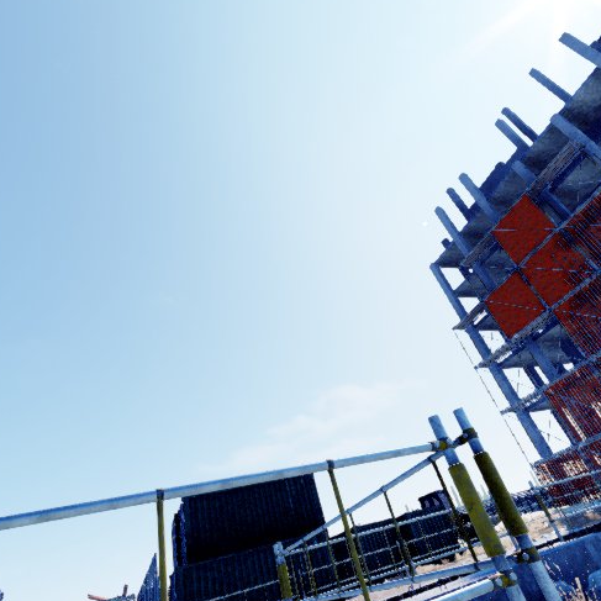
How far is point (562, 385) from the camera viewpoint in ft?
87.7

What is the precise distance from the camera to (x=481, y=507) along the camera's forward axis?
159 cm

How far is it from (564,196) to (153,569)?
114ft

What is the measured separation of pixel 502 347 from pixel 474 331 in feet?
15.9

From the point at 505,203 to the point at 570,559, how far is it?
3611 cm

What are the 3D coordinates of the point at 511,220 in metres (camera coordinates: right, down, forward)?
(16.11, -6.15, 30.31)

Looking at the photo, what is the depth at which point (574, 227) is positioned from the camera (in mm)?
27996

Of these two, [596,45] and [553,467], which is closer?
[553,467]

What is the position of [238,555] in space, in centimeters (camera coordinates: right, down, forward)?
(-235, 968, 1497)

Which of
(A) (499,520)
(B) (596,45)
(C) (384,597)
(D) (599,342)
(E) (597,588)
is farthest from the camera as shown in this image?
(B) (596,45)

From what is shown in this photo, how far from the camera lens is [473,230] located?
123 ft

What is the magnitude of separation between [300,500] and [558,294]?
71.7 feet

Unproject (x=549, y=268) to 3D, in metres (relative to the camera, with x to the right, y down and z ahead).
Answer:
(17.30, -2.24, 27.58)

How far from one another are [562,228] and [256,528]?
88.1ft

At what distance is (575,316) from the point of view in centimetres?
2598

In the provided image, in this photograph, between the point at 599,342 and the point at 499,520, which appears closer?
the point at 499,520

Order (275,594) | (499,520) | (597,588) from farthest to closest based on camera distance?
(499,520) → (275,594) → (597,588)

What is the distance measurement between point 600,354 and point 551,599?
29130 mm

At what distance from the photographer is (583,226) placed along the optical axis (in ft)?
91.2

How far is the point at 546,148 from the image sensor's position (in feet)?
104

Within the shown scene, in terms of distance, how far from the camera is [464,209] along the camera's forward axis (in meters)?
42.0

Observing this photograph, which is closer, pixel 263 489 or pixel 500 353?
pixel 263 489

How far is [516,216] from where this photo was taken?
29937 millimetres
